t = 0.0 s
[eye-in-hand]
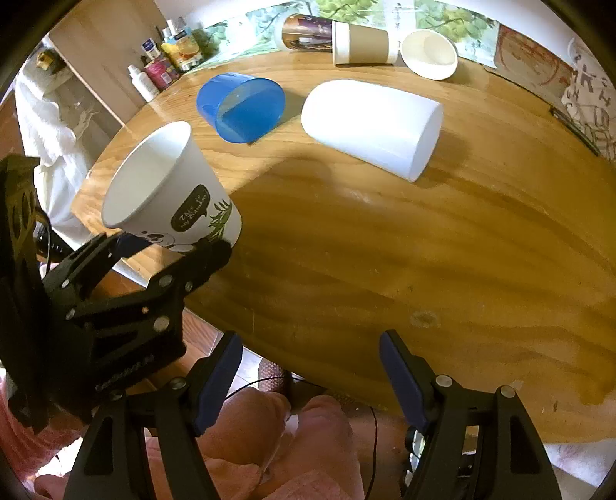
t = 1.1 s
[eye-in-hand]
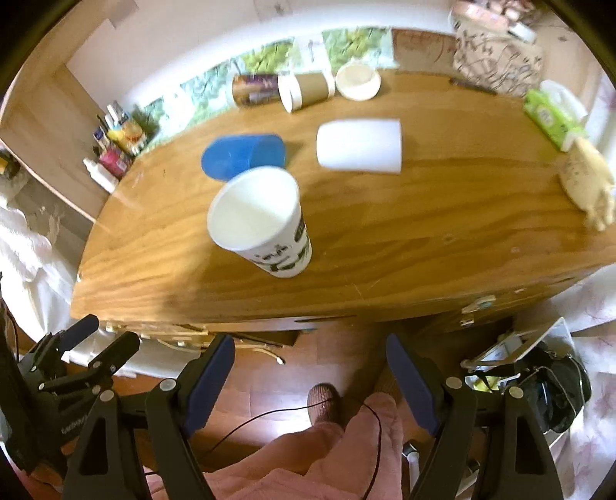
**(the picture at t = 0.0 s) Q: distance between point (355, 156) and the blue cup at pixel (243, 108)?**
110 mm

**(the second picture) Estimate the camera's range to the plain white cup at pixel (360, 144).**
209 mm

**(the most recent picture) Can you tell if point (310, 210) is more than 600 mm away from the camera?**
no

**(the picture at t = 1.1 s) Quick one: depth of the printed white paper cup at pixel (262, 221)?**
155 mm

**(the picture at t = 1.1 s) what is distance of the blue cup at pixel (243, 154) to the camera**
230 mm

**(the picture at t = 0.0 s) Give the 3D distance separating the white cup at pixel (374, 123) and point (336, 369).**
144 mm

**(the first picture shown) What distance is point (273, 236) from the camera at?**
159 mm

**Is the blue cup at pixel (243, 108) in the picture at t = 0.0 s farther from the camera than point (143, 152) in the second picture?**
no

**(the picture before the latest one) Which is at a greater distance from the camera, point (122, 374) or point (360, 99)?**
point (360, 99)

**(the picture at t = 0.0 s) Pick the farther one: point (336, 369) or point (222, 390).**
point (336, 369)

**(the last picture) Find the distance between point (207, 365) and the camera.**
82 mm

